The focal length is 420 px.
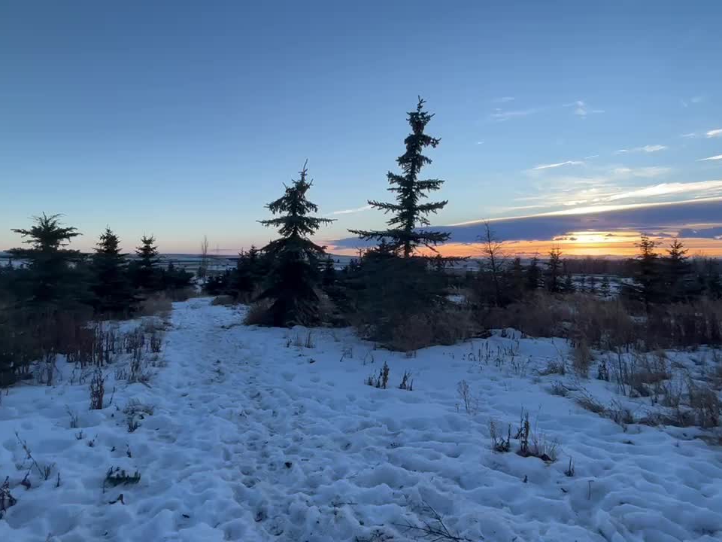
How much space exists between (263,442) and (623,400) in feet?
17.1

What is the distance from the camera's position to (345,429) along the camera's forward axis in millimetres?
5458

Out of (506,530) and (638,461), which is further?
(638,461)

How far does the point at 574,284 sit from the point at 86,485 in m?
32.1

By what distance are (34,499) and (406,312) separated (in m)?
8.71

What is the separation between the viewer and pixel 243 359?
983cm

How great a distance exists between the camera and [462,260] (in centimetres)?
1218

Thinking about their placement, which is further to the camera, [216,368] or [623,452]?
[216,368]

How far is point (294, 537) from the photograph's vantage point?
3.32m

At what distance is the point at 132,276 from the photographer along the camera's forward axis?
78.2 feet

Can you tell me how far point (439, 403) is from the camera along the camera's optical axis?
6363 mm

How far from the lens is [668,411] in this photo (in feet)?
18.1

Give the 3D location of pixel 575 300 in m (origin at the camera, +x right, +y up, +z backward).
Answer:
(7.04, -0.98, -13.71)

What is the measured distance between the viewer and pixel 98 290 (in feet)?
57.9

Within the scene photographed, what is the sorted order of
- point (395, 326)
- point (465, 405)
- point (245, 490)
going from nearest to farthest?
point (245, 490) → point (465, 405) → point (395, 326)

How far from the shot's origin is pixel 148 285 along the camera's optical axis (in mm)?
25781

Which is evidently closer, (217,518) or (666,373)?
(217,518)

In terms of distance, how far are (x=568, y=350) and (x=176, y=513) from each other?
28.2 ft

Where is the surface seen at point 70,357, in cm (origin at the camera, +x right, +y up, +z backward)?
(-563, -169, -803)

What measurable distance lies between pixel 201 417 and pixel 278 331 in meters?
7.79

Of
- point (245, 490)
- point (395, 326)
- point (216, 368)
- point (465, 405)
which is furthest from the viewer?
point (395, 326)

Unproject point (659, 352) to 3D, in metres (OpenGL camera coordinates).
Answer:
(6.15, -1.69, -8.64)

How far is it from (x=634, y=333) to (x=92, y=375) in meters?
11.6
